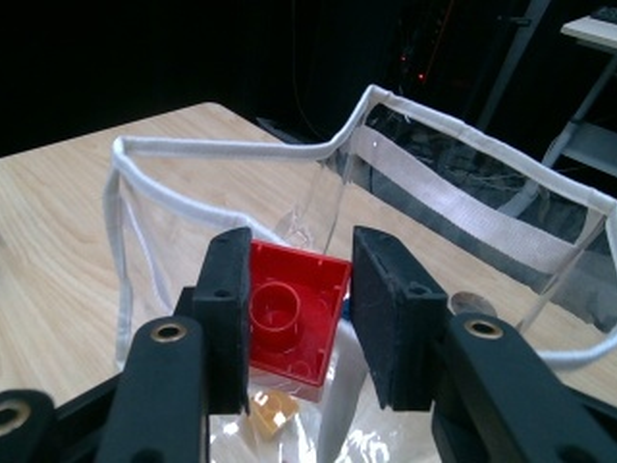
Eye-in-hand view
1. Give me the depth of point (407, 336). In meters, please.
0.076 meters
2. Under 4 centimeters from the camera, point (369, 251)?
no
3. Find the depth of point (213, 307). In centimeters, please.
7.0 centimeters
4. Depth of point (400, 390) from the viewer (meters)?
0.080 meters
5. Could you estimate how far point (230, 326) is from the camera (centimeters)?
7.2 centimeters
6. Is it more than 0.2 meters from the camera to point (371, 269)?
no
